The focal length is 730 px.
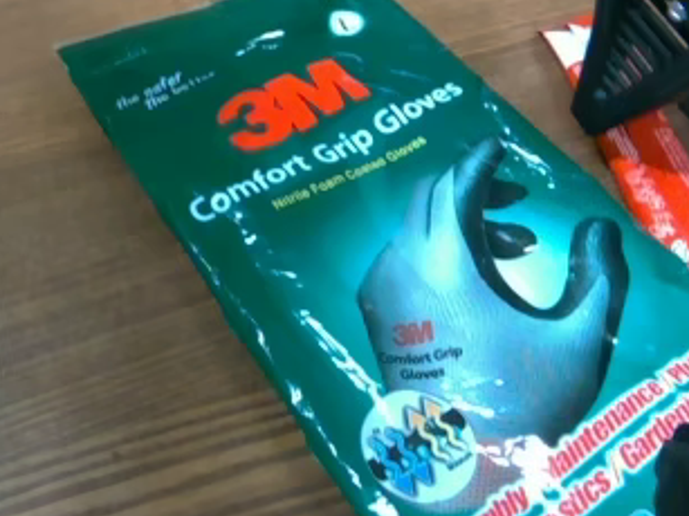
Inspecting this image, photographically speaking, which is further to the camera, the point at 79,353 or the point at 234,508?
the point at 79,353

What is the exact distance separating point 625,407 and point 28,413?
175 millimetres

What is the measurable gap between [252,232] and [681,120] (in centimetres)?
18.2

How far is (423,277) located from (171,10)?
0.614 ft

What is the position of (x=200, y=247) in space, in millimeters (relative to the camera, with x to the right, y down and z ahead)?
(-48, -4, 239)

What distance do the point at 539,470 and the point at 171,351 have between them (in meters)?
0.115

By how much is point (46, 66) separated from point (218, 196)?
12.2cm

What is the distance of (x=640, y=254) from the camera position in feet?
0.777

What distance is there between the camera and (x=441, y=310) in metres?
0.229

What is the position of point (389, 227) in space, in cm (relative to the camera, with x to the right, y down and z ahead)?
(1.4, -1.1, 24.6)

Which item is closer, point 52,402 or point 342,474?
point 342,474

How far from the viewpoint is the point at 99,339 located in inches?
9.25

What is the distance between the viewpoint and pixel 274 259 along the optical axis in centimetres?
23.7

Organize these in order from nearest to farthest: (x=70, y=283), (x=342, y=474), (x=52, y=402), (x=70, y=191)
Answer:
(x=342, y=474) → (x=52, y=402) → (x=70, y=283) → (x=70, y=191)

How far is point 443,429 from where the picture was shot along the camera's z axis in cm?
20.8

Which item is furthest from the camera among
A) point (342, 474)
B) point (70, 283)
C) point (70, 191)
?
point (70, 191)

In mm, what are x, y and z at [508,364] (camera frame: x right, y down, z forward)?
(47, 31, 219)

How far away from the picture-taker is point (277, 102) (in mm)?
277

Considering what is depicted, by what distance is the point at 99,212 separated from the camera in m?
0.264

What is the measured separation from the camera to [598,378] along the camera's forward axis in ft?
0.705

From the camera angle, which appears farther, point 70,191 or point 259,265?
point 70,191

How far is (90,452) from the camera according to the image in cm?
21.5

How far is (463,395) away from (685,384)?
0.061 m
